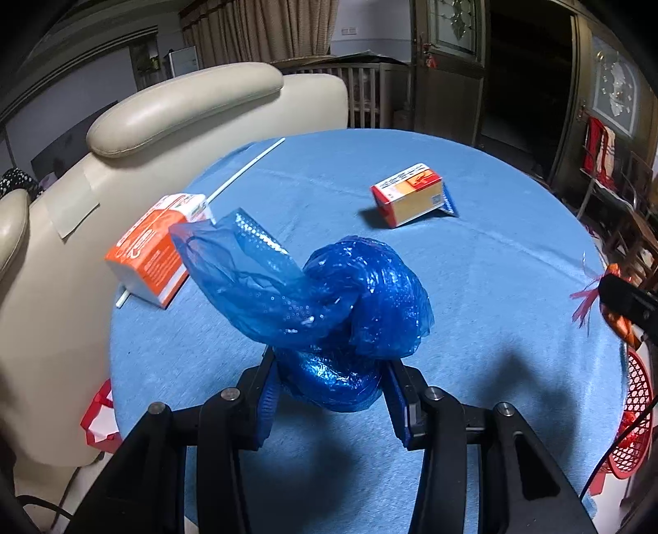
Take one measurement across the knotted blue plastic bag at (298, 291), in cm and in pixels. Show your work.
Physical size ≈ 5.1 cm
Edges: (247, 336), (362, 237)
Apparent size = √((362 - 247)² + (336 - 237)²) = 152 px
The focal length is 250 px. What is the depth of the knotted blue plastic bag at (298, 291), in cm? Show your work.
Depth = focal length · physical size / apparent size = 250 · 5.1 / 152 = 8.4 cm
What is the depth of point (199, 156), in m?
0.472
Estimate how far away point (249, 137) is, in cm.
56.0
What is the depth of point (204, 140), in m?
0.461
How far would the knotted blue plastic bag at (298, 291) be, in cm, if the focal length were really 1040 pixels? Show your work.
Depth = focal length · physical size / apparent size = 1040 · 5.1 / 152 = 34.9 cm
